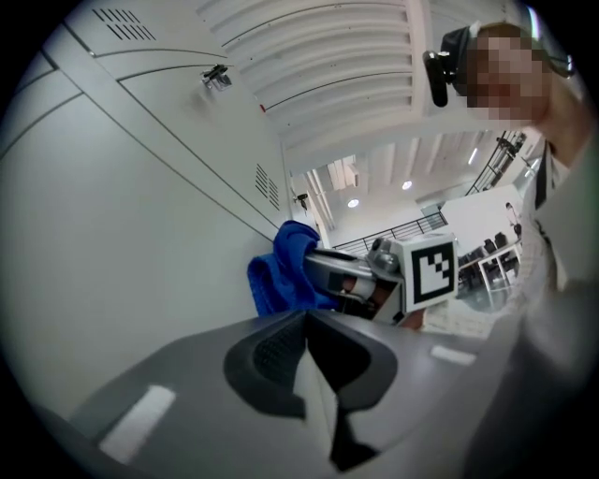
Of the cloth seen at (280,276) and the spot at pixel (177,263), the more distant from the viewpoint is the cloth seen at (280,276).
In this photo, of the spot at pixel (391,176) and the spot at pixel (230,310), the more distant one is the spot at pixel (391,176).
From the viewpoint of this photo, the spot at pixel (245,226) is 13.5 centimeters away.
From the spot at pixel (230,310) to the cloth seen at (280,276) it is 5.4 centimeters.
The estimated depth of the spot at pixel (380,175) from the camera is 454.1 centimeters.
